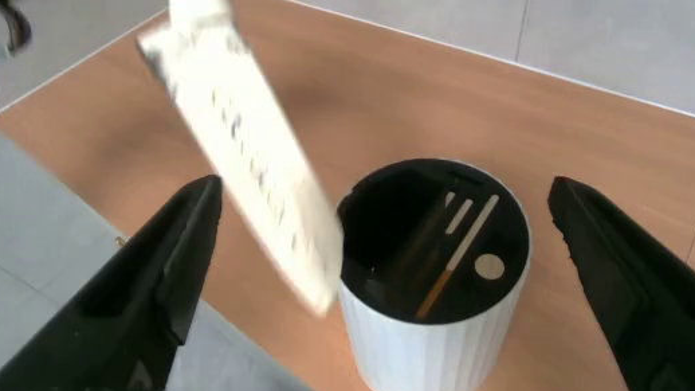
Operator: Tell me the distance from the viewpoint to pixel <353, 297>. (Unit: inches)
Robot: Somewhere near 12.3 inches.
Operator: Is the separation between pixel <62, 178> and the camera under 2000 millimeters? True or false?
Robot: True
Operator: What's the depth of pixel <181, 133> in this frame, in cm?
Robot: Pixel <181, 133> sits about 77.8 centimeters away.
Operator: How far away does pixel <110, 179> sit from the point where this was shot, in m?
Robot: Approximately 0.731 meters.
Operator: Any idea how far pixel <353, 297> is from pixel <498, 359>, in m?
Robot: Straight line: 0.230 meters.
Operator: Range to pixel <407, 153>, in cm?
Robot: Approximately 64.9 centimeters.
